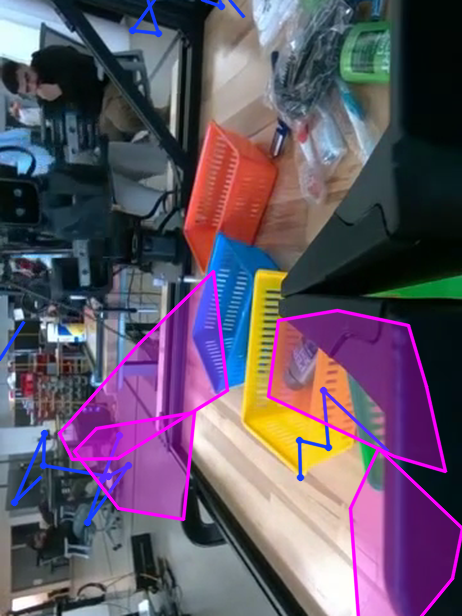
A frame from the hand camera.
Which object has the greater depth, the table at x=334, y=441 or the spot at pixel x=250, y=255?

The spot at pixel x=250, y=255.

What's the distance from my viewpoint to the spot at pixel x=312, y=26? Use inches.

Approx. 14.3 inches.

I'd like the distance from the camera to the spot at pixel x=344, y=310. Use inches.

Approx. 2.8 inches.

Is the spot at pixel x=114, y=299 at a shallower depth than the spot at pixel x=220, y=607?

Yep.

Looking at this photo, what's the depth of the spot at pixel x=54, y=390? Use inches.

Approx. 156.4 inches.

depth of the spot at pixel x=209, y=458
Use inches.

Approx. 24.6 inches.

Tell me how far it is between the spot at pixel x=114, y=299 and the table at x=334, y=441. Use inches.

Approx. 56.3 inches.

